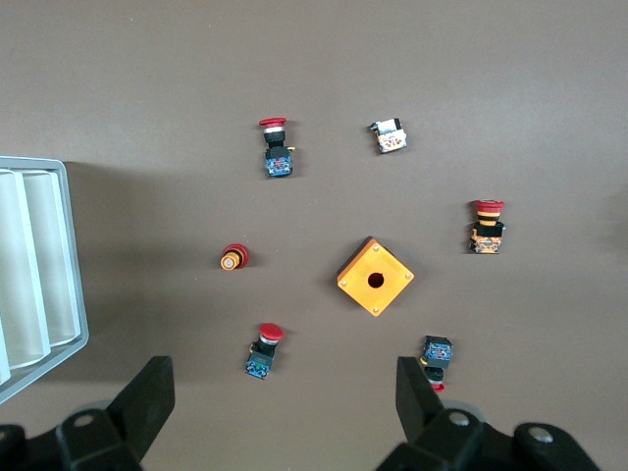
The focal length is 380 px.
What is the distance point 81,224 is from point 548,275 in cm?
69.9

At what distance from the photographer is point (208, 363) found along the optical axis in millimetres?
596

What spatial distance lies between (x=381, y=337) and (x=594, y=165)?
15.47 inches

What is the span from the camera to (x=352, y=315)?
0.578m

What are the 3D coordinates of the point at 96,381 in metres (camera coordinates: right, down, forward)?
(-0.353, 0.226, 0.605)

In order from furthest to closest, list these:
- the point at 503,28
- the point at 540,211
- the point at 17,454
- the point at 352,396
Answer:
the point at 352,396 > the point at 540,211 > the point at 503,28 > the point at 17,454

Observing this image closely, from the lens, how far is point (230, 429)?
61.4cm

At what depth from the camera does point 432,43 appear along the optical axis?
0.512 m

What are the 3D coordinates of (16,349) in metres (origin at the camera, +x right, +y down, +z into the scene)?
(-0.383, 0.140, 0.480)

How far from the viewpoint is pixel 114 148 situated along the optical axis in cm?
54.4

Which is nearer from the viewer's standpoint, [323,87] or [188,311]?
[323,87]

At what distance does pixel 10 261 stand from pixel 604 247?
2.635ft

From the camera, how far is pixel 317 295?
0.574 metres

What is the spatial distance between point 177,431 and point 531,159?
0.687 metres

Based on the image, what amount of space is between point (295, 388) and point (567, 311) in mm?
433

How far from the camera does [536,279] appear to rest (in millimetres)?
564

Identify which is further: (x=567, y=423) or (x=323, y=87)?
(x=567, y=423)

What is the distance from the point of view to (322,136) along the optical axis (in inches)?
21.07

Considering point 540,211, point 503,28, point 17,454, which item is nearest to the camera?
point 17,454

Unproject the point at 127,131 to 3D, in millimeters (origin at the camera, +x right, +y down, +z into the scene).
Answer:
(-271, -154, 539)

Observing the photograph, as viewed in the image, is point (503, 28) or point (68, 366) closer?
point (503, 28)

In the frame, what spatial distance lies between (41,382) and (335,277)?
502 millimetres

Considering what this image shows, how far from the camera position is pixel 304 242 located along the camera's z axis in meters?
0.561
